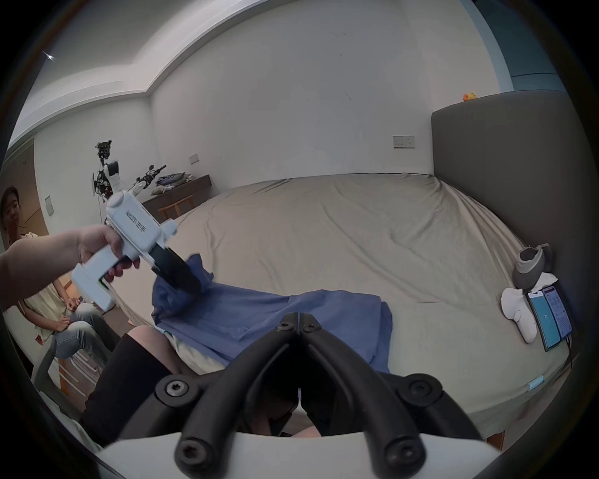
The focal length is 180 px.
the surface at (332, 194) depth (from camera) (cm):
92
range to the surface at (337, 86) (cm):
101
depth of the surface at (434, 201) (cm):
63
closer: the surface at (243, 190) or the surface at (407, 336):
surface at (407, 336)
